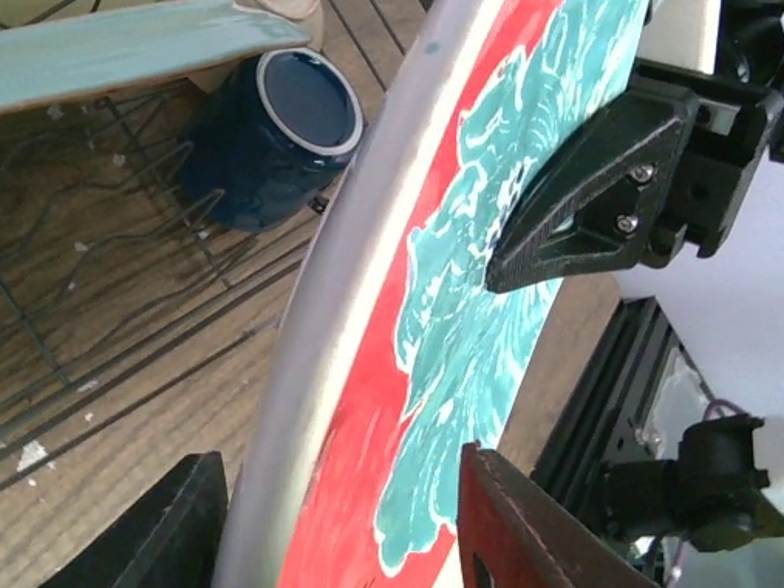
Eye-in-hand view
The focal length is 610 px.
Q1. Can you tell how far the pale plate at pixel (x=96, y=53) is from the camera?
A1. 189 mm

Q2. Still short of the dish rack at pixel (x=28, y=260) after the jaws advance 430 mm straight ahead? (Y/N)
A2. N

Q3. Give the two-axis move, ignoring depth, that centers the gripper on the pale plate at pixel (x=96, y=53).
A3. left by 77 mm / up by 53 mm

